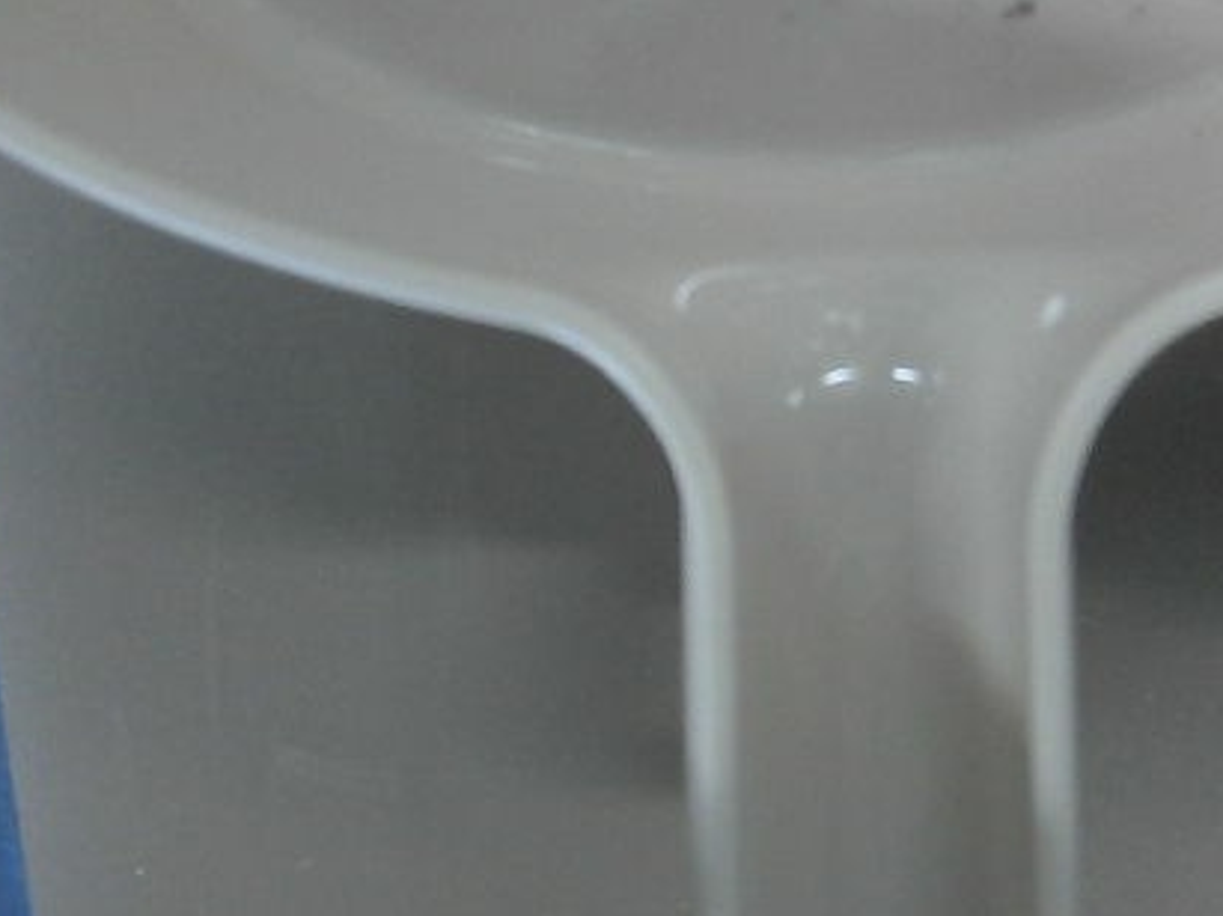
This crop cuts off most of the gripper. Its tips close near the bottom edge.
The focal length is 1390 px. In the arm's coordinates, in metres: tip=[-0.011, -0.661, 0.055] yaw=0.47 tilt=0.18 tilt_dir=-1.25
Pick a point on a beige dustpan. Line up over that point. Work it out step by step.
Beige dustpan: pixel (876, 724)
Where the gripper would land: (847, 875)
Gap right in the picture ≈ 0.003 m
Gap up in the picture ≈ 0.020 m
Picture right, in the arm's axes = (cos(yaw), sin(yaw)) = (cos(0.47), sin(0.47)) = (0.892, 0.453)
Picture up, in the arm's axes = (-sin(yaw), cos(yaw)) = (-0.453, 0.892)
Move = gap right × picture right + gap up × picture up = 0.003 × (0.892, 0.453) + 0.020 × (-0.453, 0.892) = (-0.006, 0.019) m
New position = tip + move = (-0.011, -0.661) + (-0.006, 0.019) = (-0.017, -0.642) m
Length of the move = √((-0.006)² + 0.019²) = 0.01992 m
Already lined up (within 0.02 m)? 0.01992 < 0.02, so yes
